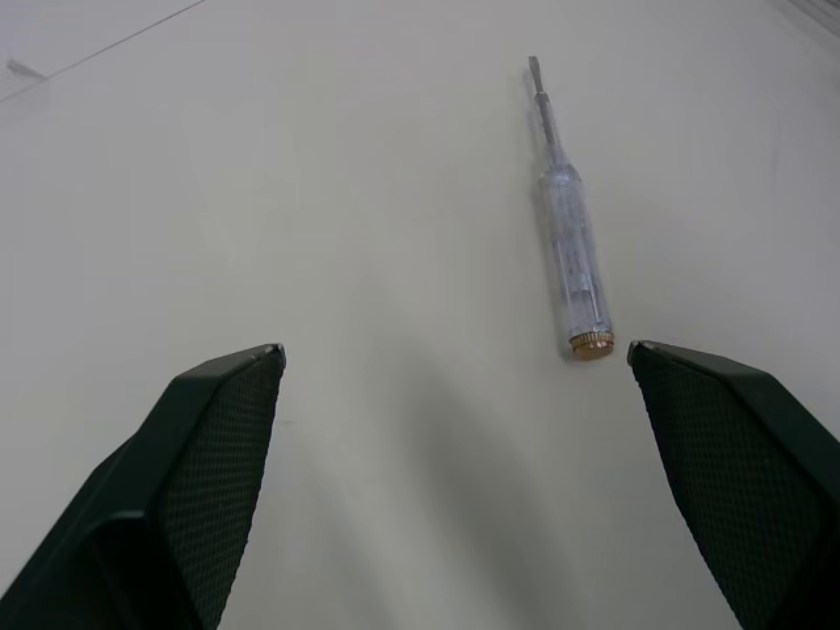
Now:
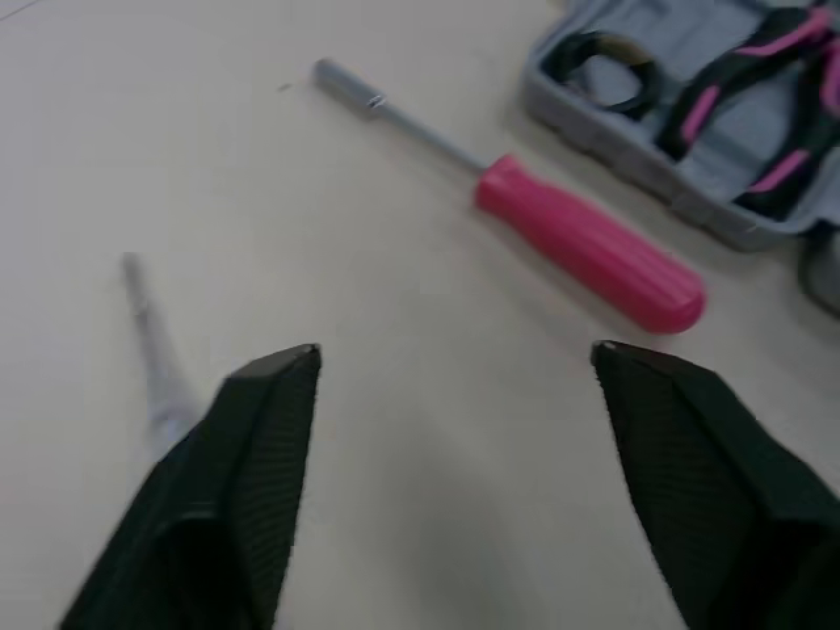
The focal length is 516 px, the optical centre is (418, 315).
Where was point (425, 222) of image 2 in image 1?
[791, 76]
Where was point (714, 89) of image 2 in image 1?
out of view
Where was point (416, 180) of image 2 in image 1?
[787, 37]
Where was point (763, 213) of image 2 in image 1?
out of view
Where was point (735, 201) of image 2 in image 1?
out of view
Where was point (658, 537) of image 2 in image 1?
on the gripper
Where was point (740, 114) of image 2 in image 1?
out of view
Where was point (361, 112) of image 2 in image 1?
out of view
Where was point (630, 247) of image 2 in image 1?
out of view
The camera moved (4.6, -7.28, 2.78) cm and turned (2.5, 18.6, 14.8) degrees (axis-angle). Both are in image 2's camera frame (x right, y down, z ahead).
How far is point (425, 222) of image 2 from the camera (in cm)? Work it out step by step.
In image 1: (791, 76)
Lens distortion: too large to triangulate
Depth ≈ 20.9 cm
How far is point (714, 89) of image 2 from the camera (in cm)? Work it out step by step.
In image 1: out of view, so can't triangulate
Depth ≈ 20.0 cm
